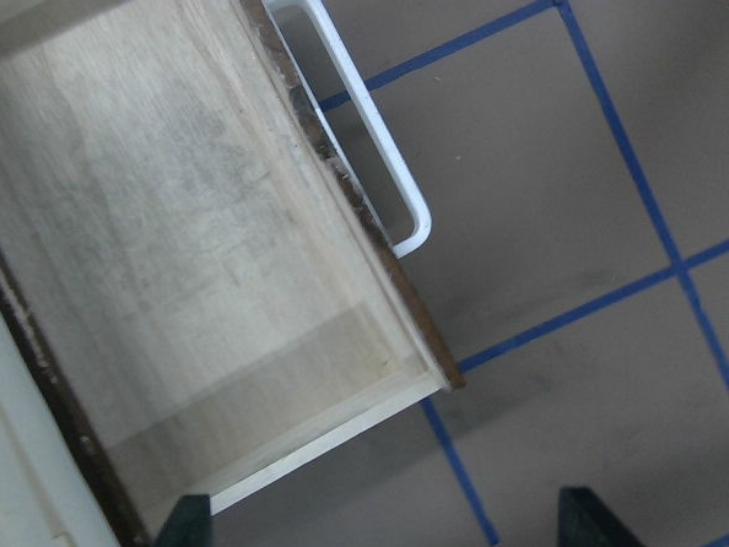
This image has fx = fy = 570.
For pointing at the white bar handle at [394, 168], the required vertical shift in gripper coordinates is up.
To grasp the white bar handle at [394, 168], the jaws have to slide right.
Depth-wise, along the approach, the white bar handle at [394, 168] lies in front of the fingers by 6.6 in.
